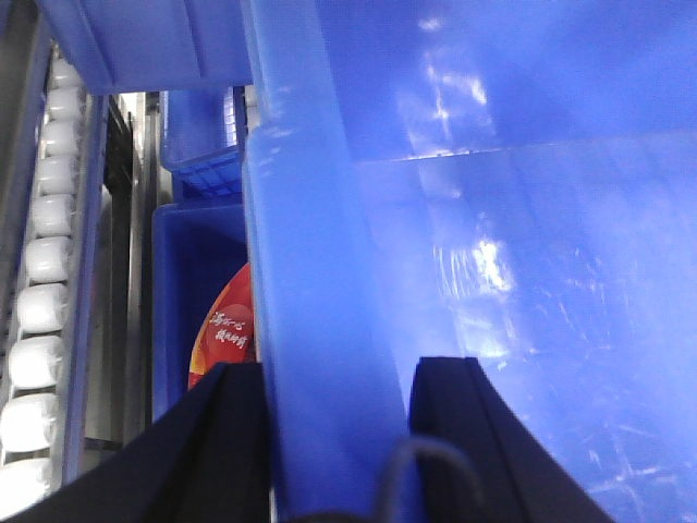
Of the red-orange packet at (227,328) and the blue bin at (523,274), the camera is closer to the blue bin.
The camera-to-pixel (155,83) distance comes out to 468 mm.
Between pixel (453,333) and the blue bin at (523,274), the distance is 54 mm.
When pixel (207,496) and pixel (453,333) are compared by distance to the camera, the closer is pixel (207,496).
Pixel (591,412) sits 271 mm from the camera.
